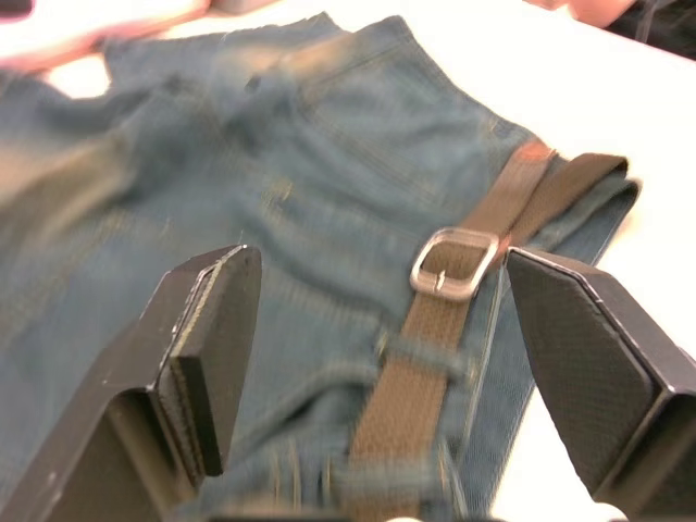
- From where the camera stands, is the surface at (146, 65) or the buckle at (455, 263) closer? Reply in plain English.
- The buckle at (455, 263) is in front.
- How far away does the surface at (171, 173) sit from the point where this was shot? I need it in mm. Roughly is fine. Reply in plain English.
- Close to 297 millimetres.
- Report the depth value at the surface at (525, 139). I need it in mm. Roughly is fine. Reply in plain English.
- It's 359 millimetres away.
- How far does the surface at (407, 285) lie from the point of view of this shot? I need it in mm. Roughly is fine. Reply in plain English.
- Somewhere near 241 millimetres.
